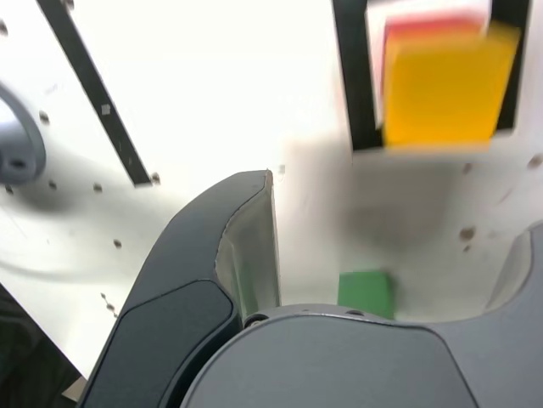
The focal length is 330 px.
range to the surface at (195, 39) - 213 millimetres.
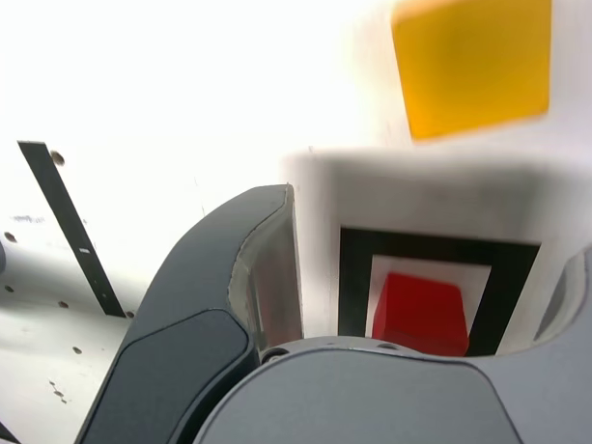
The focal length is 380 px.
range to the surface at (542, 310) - 206 millimetres.
